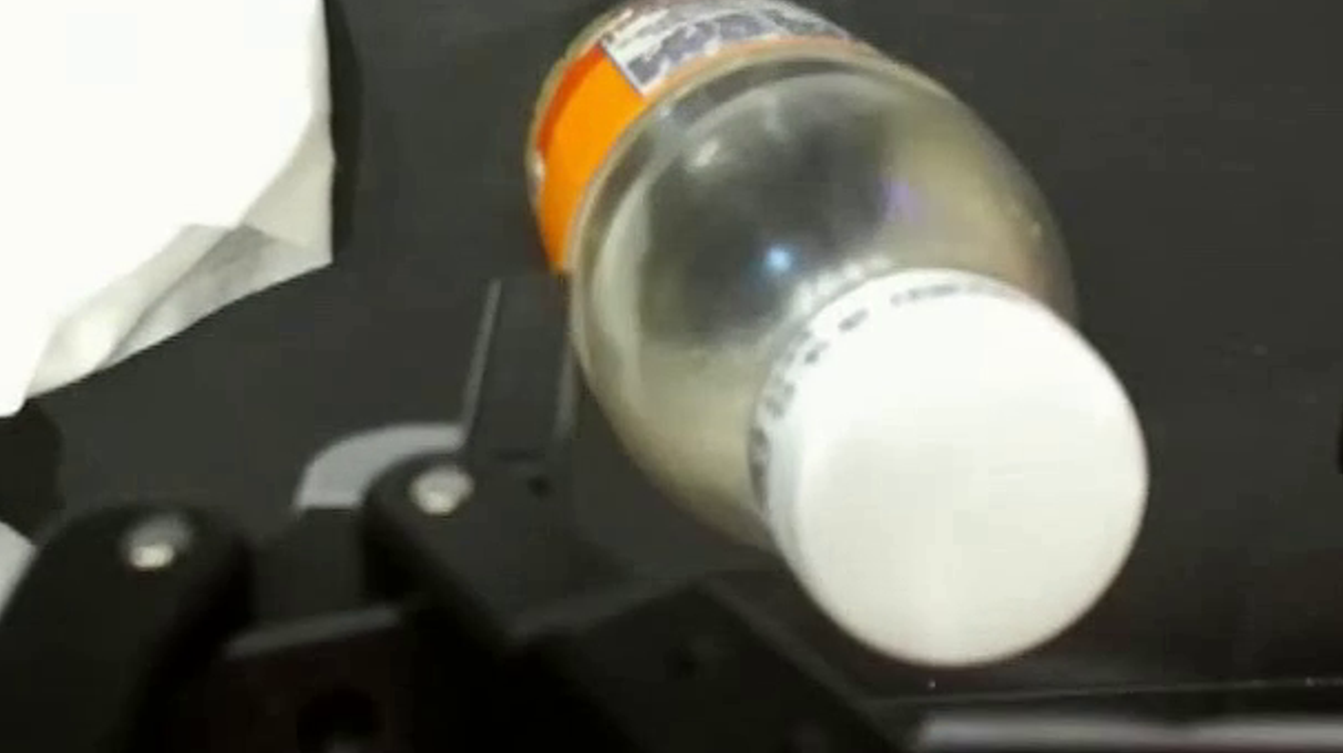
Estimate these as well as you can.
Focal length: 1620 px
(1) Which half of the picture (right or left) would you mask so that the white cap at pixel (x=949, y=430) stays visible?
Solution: left
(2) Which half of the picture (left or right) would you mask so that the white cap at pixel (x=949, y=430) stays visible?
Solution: left
